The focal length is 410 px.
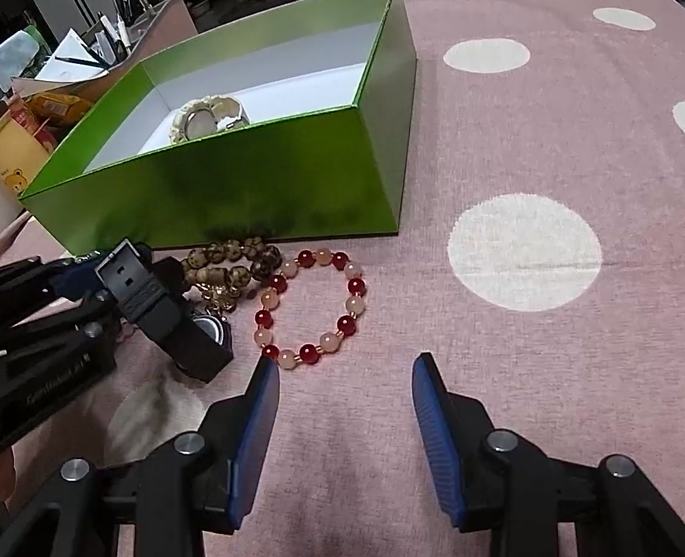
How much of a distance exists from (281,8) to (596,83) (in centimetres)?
26.0

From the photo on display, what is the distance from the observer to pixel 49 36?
2.105m

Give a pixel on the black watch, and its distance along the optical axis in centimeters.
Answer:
(163,303), 15.2 centimeters

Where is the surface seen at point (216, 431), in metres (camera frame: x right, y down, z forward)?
(-0.029, 0.035, 0.085)

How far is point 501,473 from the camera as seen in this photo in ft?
0.230

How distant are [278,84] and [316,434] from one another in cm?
31.1

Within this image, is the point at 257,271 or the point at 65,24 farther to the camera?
the point at 65,24

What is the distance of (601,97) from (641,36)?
14.9 cm

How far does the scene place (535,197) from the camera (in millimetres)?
187

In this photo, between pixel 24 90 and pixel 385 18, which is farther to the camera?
pixel 24 90

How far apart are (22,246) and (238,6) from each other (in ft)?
6.061

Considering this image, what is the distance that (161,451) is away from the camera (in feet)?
0.242

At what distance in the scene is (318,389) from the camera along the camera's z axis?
0.165m

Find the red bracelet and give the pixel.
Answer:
(311, 306)

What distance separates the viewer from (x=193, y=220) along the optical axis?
219 mm

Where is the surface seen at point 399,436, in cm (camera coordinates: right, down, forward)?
(2.1, 5.9, 14.4)

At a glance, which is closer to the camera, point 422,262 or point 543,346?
point 543,346

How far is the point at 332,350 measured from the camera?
0.565ft

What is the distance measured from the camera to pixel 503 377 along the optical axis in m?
0.144
